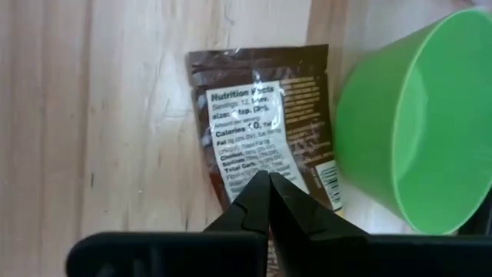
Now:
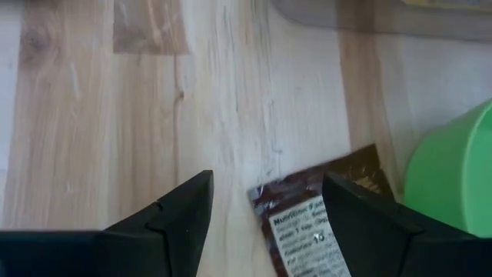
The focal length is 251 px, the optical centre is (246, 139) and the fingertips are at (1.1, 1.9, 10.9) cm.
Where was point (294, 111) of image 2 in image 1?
out of view
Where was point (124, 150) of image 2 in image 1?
out of view
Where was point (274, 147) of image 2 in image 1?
[227, 14]
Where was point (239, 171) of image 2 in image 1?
[180, 29]
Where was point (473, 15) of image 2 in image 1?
out of view
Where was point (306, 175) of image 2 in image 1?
[255, 57]
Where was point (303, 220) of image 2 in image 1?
[242, 103]
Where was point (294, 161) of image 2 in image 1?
[246, 37]
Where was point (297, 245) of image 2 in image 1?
[230, 127]
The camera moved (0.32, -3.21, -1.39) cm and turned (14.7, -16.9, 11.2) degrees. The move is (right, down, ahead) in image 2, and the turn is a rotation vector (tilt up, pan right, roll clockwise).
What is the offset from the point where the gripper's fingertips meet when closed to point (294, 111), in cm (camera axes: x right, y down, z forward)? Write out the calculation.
Match in image 1: out of view, so can't triangulate
Depth by eye ≈ 14.4 cm
Right of the camera = (x - centre x) * depth / focal length = (294 - 246) * 14.4 / 251 = 2.8 cm
Down from the camera = (y - centre y) * depth / focal length = (111 - 139) * 14.4 / 251 = -1.6 cm
Offset = (right, down, depth) - fingertips = (2.8, -1.6, 14.4) - (1.1, 1.9, 10.9) = (1.7, -3.5, 3.5) cm
Between the fingers? no
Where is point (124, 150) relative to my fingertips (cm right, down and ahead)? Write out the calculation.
Match in image 1: out of view, so can't triangulate
Depth by eye ≈ 12.6 cm
Right of the camera = (x - centre x) * depth / focal length = (124 - 246) * 12.6 / 251 = -6.1 cm
Down from the camera = (y - centre y) * depth / focal length = (150 - 139) * 12.6 / 251 = 0.6 cm
Offset = (right, down, depth) - fingertips = (-6.1, 0.6, 12.6) - (1.1, 1.9, 10.9) = (-7.2, -1.3, 1.7) cm
Between the fingers? no
